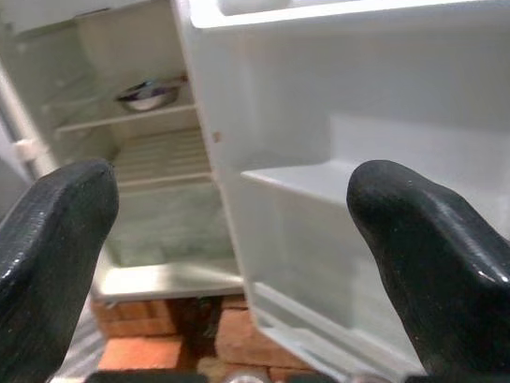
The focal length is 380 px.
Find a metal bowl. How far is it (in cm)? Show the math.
Position in the image: (151, 95)
Edge pixels: (123, 106), (176, 85)
Span in pixels = √((176 - 123)² + (106 - 85)²) = 57 px
True span ≈ 12.2 cm
Distance from the camera = focal length · true span / span in pixels = 380 · 12.2 / 57 = 81.3 cm
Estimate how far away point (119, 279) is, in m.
0.968
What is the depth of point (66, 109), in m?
0.847
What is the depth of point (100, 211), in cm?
9.1
